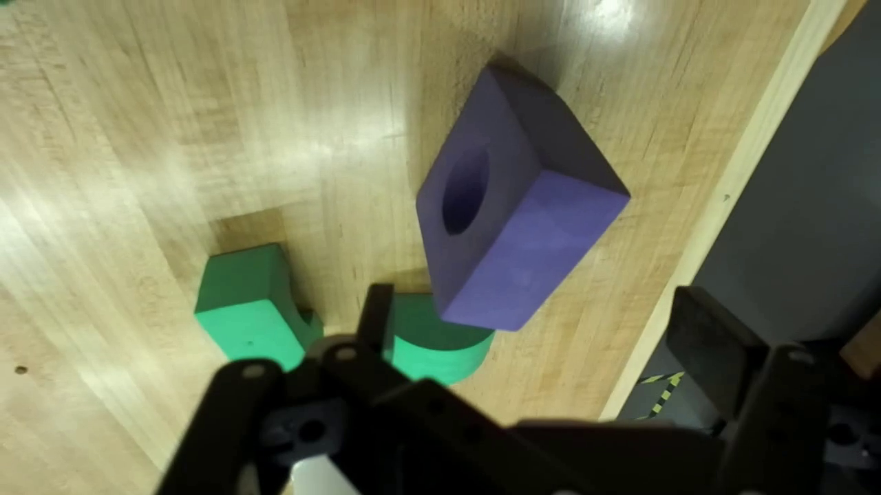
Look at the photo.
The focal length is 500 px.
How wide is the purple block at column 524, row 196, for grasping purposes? 88 millimeters
